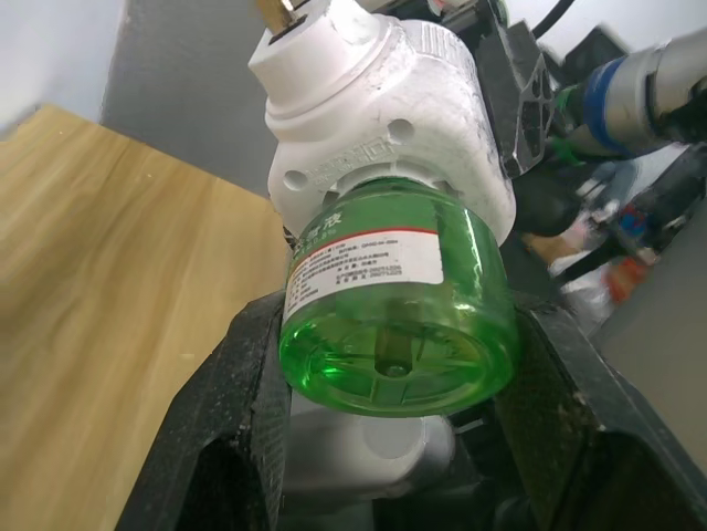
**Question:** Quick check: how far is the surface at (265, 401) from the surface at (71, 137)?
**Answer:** Roughly 51.9 cm.

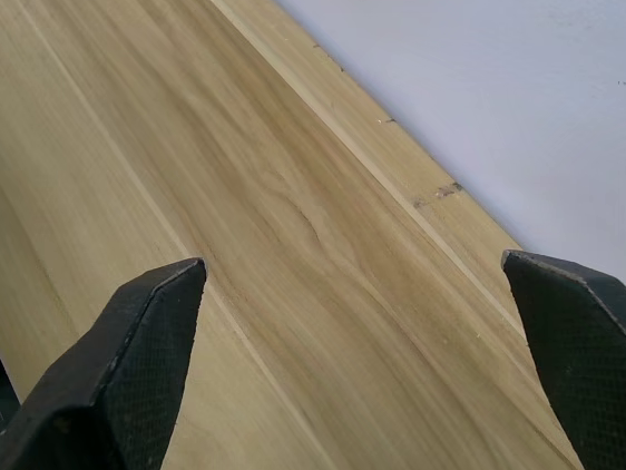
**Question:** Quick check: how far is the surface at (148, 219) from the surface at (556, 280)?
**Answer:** Roughly 23.4 cm.

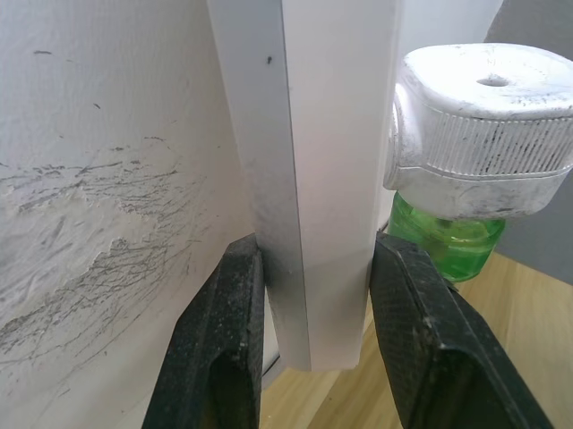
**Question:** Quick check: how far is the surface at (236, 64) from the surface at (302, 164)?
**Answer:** Roughly 2.2 cm.

